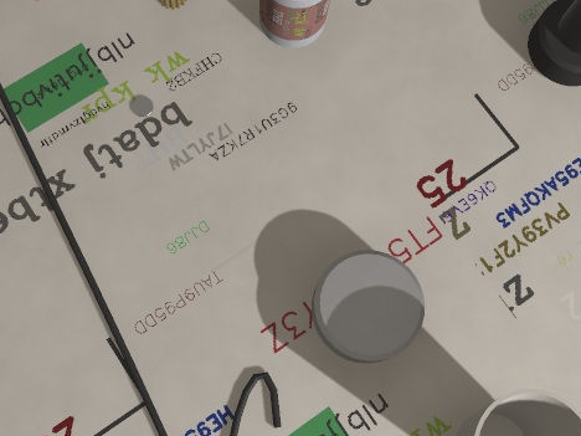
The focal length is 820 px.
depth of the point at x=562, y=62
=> 69.2 cm
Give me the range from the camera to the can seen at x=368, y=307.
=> 63.2 cm
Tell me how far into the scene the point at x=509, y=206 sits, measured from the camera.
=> 69.5 cm
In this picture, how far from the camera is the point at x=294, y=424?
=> 64.3 cm
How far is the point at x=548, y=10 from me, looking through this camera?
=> 70.3 cm
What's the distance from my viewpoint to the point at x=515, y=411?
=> 62.5 cm
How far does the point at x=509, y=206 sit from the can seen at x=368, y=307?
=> 15.8 cm
